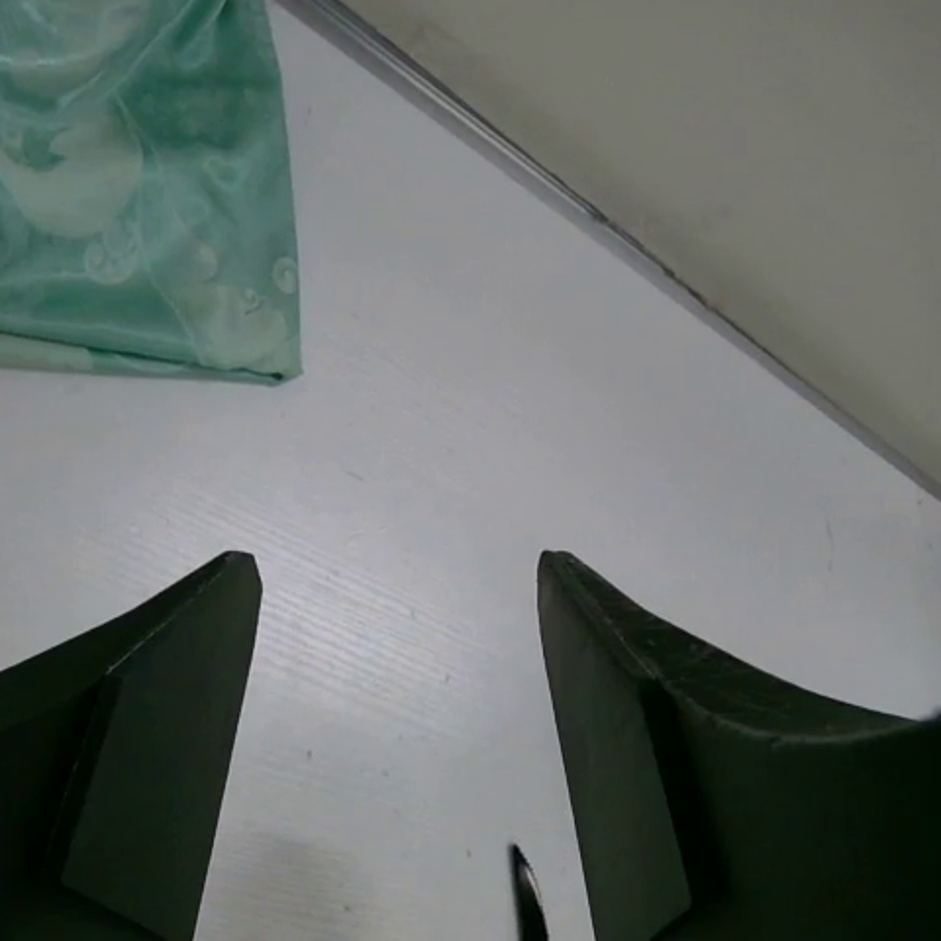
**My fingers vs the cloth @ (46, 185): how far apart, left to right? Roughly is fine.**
Something like 16 cm left.

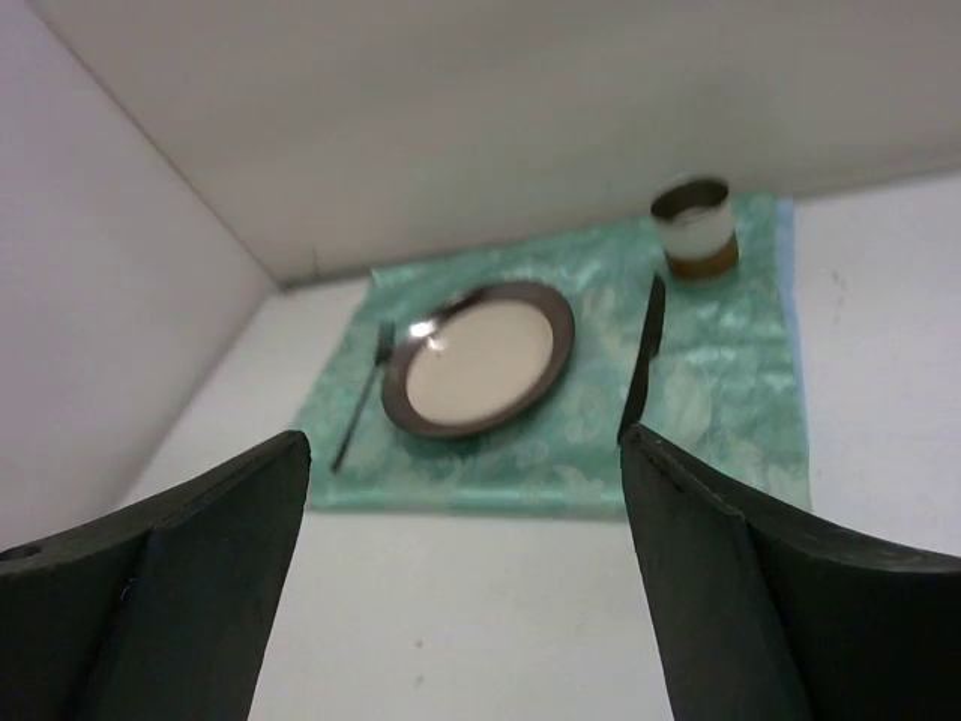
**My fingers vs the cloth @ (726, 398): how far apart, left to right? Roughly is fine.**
Something like 21 cm right.

